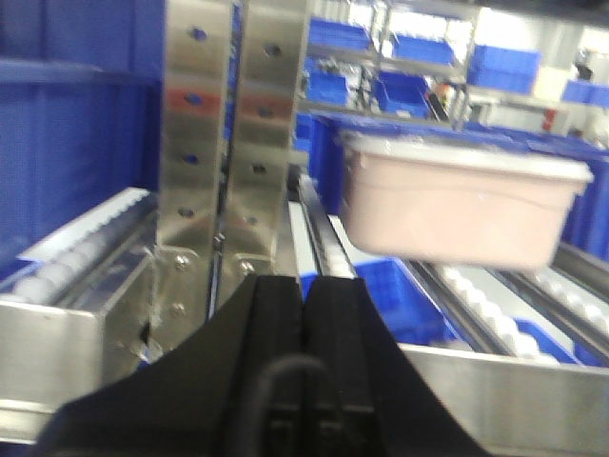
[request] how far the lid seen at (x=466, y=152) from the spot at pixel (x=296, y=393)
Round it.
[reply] Close to 53 cm.
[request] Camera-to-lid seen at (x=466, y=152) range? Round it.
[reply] Around 56 cm.
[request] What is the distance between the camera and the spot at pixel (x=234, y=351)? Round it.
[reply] Maybe 8 cm.
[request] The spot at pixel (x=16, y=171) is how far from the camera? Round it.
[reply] The camera is 38 cm from the spot at pixel (x=16, y=171).
